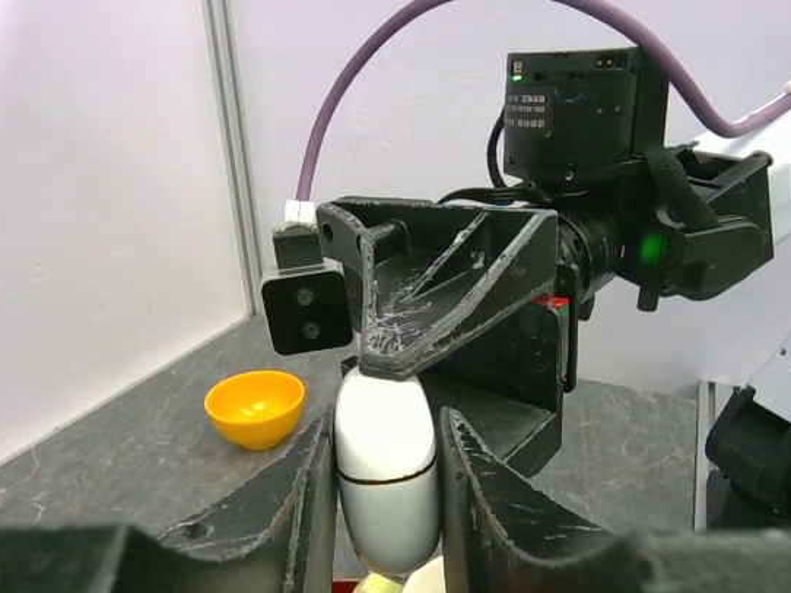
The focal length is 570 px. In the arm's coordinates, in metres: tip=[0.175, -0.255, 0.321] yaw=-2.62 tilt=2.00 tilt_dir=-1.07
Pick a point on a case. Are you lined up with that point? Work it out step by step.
Case: at (384, 468)
Going straight down, the gripper lands at: (393, 424)
Offset right in the image ≈ -0.001 m
Offset up in the image ≈ -0.028 m
Image right, in the arm's axes = (cos(yaw), sin(yaw)) = (cos(-2.62), sin(-2.62)) = (-0.867, -0.498)
Image up, in the arm's axes = (-sin(yaw), cos(yaw)) = (0.498, -0.867)
Move = offset right × image right + offset up × image up = -0.001 × (-0.867, -0.498) + (-0.028) × (0.498, -0.867) = (-0.013, 0.025) m
New position = tip + move = (0.175, -0.255) + (-0.013, 0.025) = (0.162, -0.230) m
Distance to move = √((-0.013)² + 0.025²) = 0.028 m
Lined up (within 0.02 m)? 0.028 ≥ 0.02, so no
